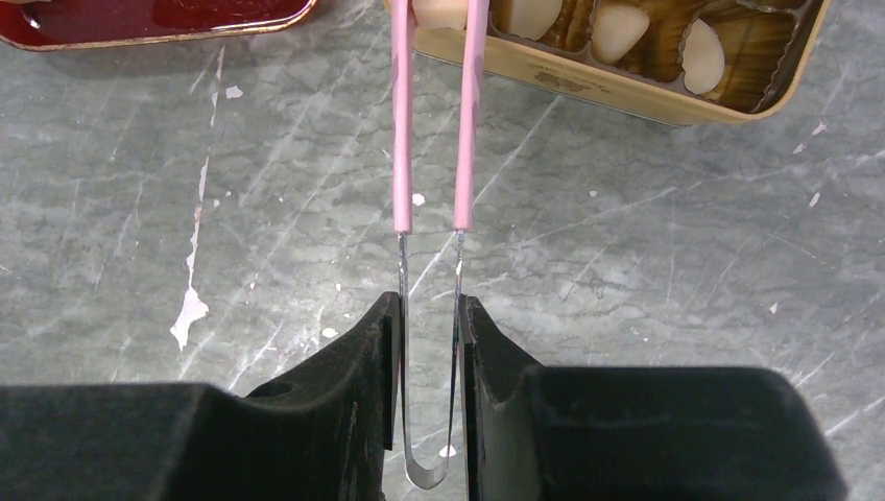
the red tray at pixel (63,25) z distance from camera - 23 cm
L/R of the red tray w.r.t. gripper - left
